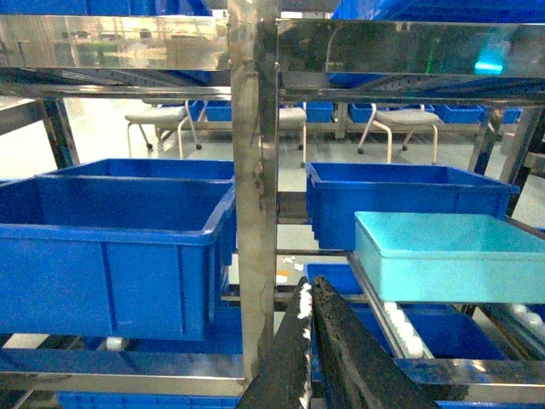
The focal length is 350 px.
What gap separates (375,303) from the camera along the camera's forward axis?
649 mm

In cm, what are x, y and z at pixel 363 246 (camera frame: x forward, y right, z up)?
(72.1, 17.6, -7.3)

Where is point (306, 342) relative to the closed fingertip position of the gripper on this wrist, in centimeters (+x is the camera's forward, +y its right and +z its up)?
(-2.8, -0.3, -0.5)

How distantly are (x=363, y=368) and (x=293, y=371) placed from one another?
0.014 m

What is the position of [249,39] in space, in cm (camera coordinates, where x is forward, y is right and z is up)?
(26.8, -2.3, 13.5)

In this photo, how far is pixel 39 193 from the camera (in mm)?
775

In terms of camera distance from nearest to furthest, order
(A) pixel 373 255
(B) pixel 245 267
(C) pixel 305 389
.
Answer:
(C) pixel 305 389 < (B) pixel 245 267 < (A) pixel 373 255

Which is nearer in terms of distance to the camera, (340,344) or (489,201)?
(340,344)

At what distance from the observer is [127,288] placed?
46.0 cm

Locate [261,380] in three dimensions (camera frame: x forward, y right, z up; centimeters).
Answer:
(6.3, -0.3, -3.1)

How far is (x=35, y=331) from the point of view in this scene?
49.2 centimetres

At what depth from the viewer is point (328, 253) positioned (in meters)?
0.854

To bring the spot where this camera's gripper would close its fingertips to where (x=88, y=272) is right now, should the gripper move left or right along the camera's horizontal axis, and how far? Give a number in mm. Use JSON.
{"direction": "left", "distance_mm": 259}

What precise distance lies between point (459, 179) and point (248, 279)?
79.4 cm

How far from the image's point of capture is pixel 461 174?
957 millimetres

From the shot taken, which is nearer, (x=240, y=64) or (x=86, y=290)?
(x=240, y=64)

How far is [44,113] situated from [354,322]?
1127 mm

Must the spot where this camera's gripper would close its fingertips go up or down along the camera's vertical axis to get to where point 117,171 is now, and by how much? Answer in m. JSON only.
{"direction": "up", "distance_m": 0.139}

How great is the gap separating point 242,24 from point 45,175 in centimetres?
74.1

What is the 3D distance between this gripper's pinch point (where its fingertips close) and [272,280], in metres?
0.303

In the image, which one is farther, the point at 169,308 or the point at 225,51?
the point at 169,308

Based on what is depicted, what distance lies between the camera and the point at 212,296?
0.497 m

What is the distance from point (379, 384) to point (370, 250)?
60.9 centimetres

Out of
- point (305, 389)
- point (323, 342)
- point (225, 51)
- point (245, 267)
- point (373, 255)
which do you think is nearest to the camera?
point (305, 389)

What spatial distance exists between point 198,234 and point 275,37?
0.248 m

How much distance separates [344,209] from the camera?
78.2 centimetres

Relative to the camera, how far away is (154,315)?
47.5cm
